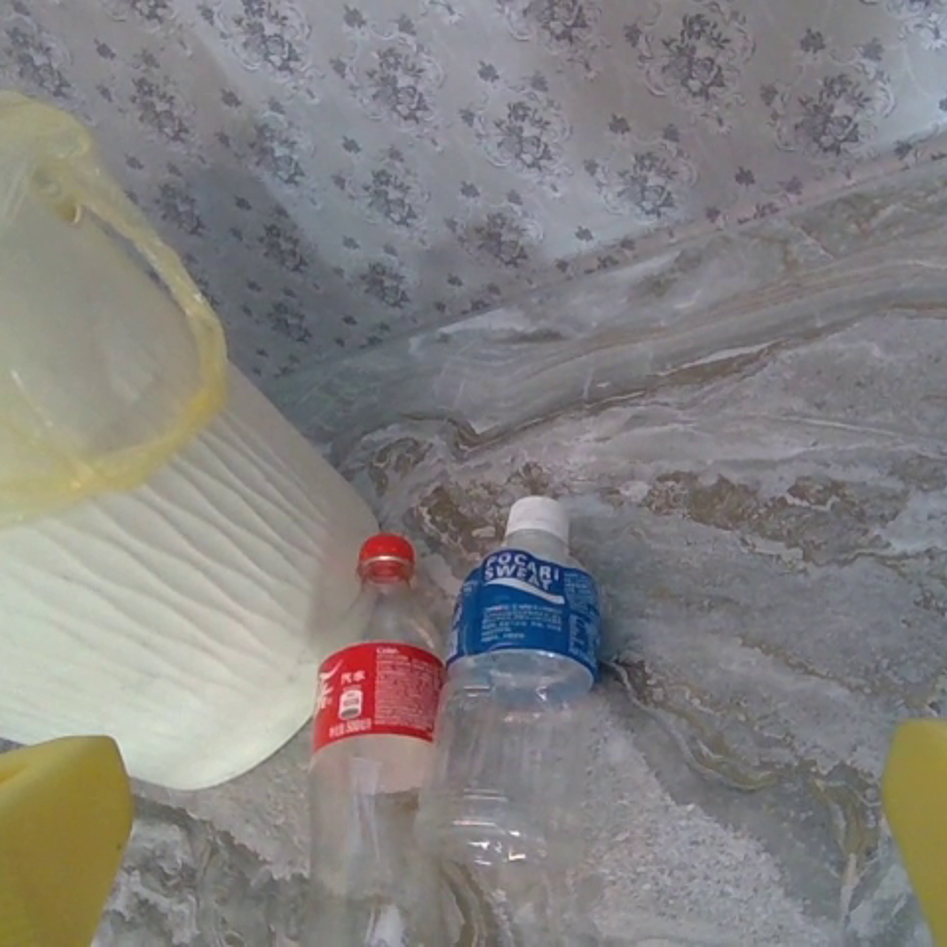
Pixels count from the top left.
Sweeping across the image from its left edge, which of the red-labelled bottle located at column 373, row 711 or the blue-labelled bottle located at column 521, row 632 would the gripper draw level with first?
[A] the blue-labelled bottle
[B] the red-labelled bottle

B

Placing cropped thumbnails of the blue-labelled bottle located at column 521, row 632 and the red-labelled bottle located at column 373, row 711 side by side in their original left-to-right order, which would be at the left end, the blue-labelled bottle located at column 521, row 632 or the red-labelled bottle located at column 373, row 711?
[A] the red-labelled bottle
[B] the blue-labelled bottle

A

